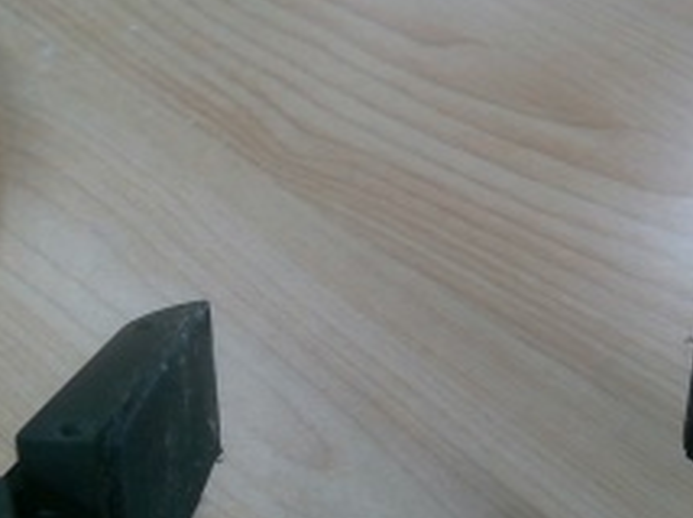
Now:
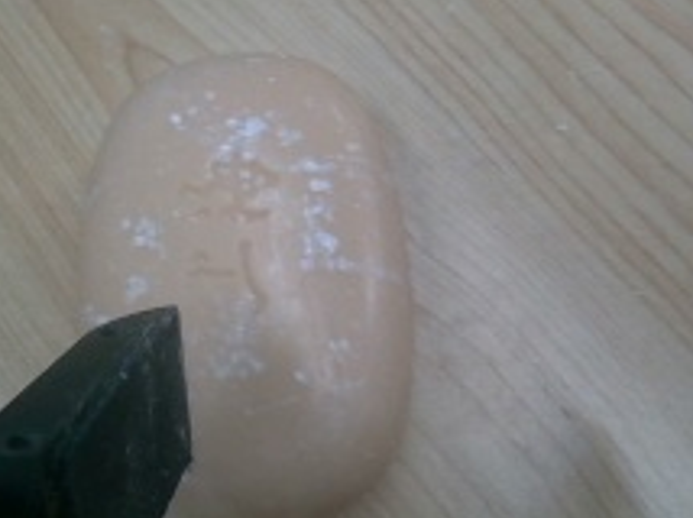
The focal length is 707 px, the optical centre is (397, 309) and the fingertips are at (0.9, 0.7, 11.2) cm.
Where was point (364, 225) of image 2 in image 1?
out of view
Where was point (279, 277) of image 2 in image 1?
out of view
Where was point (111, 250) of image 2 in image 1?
out of view
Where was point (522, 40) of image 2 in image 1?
out of view
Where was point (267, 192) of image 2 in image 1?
out of view
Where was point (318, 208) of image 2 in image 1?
out of view
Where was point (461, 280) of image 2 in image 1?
[41, 125]
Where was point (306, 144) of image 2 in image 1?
out of view
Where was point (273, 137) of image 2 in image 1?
out of view
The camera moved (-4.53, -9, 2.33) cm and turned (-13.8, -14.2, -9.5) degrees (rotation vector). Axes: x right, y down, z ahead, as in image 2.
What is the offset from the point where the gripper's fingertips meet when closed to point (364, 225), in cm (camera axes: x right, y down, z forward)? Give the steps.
Match in image 1: out of view, so can't triangulate
Depth by eye ≈ 12.1 cm
Right of the camera = (x - centre x) · depth / focal length = (364 - 397) · 12.1 / 707 = -0.6 cm
Down from the camera = (y - centre y) · depth / focal length = (225 - 309) · 12.1 / 707 = -1.4 cm
From the fingertips = (right, down, depth) - fingertips = (-0.6, -1.4, 12.1) - (0.9, 0.7, 11.2) = (-1.5, -2.1, 0.9) cm
Between the fingers? maybe
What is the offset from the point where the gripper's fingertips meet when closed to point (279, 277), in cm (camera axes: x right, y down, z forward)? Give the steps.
Match in image 1: out of view, so can't triangulate
Depth by eye ≈ 11.5 cm
Right of the camera = (x - centre x) · depth / focal length = (279 - 397) · 11.5 / 707 = -1.9 cm
Down from the camera = (y - centre y) · depth / focal length = (277 - 309) · 11.5 / 707 = -0.5 cm
From the fingertips = (right, down, depth) - fingertips = (-1.9, -0.5, 11.5) - (0.9, 0.7, 11.2) = (-2.8, -1.2, 0.3) cm
Between the fingers? maybe
